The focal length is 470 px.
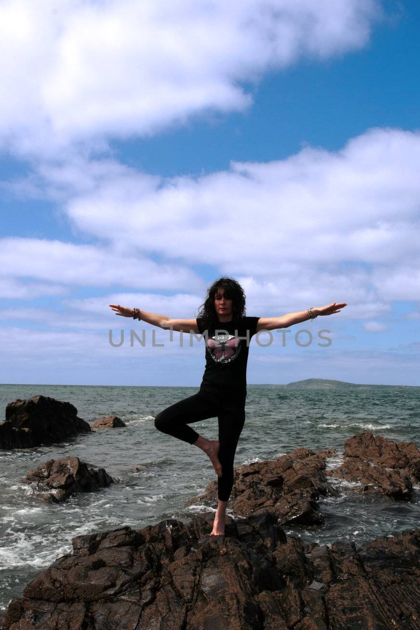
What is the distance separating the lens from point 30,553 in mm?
7637

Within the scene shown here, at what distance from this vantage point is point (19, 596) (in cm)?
588

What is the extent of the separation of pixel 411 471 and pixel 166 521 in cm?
996

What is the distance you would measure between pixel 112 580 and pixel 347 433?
77.7ft

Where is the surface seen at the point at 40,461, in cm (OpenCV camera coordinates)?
(-621, 542, 1721)

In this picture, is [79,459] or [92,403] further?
[92,403]

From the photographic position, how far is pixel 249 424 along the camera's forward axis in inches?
1214

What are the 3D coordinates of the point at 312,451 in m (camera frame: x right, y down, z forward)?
(3.54, 4.76, 16.05)

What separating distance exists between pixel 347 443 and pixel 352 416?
21982 millimetres

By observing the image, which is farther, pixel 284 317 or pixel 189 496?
pixel 189 496

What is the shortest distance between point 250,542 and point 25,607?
2.65m

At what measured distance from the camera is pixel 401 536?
6805 mm

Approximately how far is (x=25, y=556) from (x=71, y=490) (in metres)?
4.31

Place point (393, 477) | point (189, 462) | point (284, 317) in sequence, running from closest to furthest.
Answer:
point (284, 317) → point (393, 477) → point (189, 462)

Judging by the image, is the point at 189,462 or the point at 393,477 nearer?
the point at 393,477

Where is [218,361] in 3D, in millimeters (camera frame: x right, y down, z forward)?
(101, 572, 5701)

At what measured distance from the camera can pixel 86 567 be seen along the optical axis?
5292 millimetres

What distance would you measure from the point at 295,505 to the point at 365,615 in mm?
4994

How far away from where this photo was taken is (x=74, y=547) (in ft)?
19.3

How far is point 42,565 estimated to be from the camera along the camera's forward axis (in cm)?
712

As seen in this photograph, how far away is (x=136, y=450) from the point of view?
20.1 m

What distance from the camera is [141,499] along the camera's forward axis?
11.4 metres

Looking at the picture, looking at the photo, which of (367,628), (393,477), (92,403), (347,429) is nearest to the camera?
(367,628)
